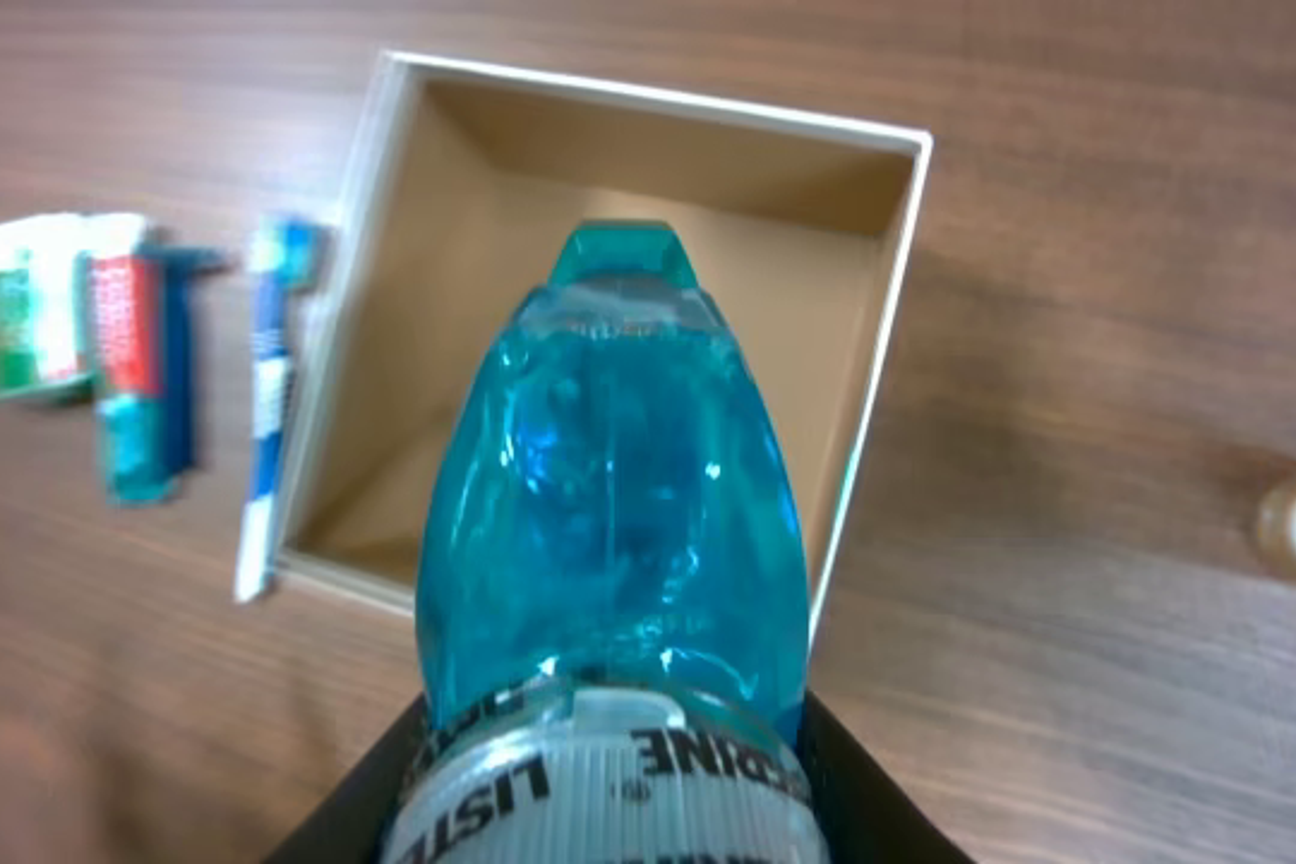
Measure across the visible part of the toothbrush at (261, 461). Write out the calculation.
Physical span: about 18.8 cm
Endpoints: (246, 602), (288, 220)
Span in pixels = sqrt((288 - 246)^2 + (602 - 220)^2) = 384 px
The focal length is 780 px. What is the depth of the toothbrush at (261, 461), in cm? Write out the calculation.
Depth = focal length * physical span / span in pixels = 780 * 18.8 / 384 = 38.2 cm
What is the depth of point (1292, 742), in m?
0.30
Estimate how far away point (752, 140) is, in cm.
26.1
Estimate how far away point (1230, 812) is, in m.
0.30
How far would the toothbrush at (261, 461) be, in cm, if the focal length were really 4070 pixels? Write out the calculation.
Depth = focal length * physical span / span in pixels = 4070 * 18.8 / 384 = 199.3 cm
